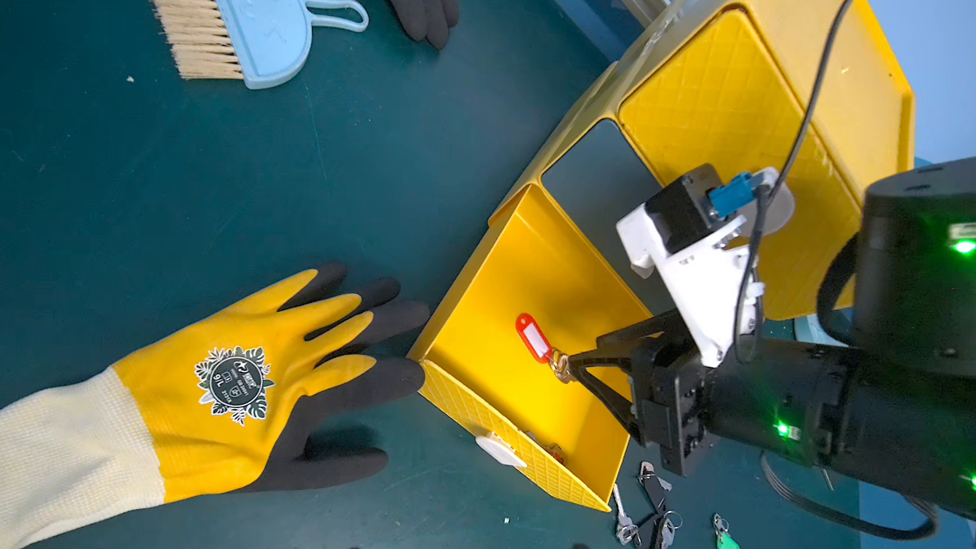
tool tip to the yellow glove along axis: 12 centimetres
